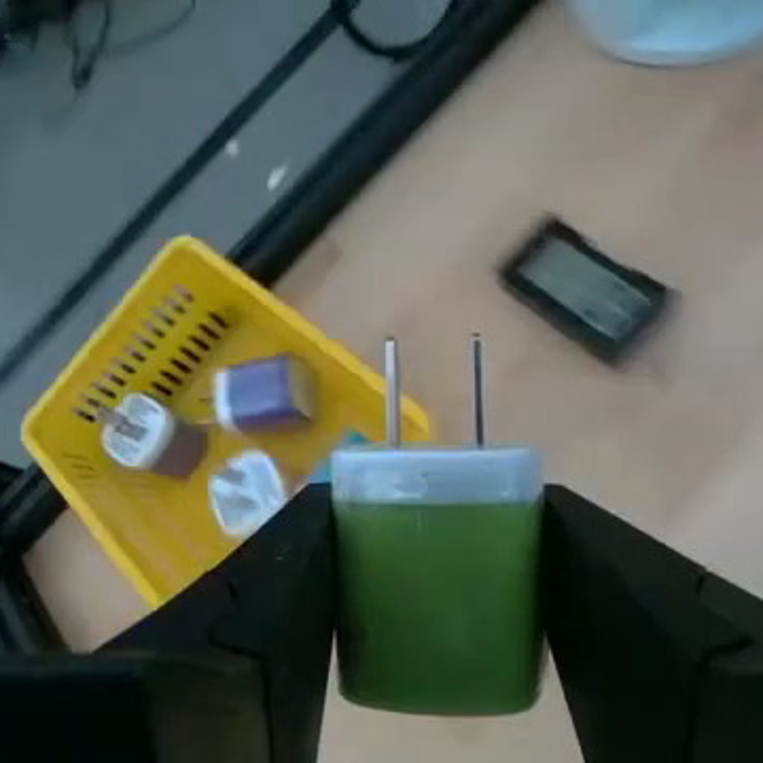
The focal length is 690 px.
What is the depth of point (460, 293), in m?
0.296
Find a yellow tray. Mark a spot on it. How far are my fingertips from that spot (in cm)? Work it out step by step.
Where the fingertips would meet: at (429, 509), depth ≈ 11.0 cm
Yellow tray: at (198, 321), depth ≈ 31.0 cm
Ahead = object depth − fingertip depth = 31.0 − 11.0 = 20.0 cm
Right of the fingertips ≈ -8.5 cm
Down from the fingertips ≈ -5.0 cm
Straight-line distance = √(ahead² + right² + down²) = √(20.0² + (-8.5)² + (-5.0)²) = 22.3 cm
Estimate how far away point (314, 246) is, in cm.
33.3
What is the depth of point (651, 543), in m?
0.083
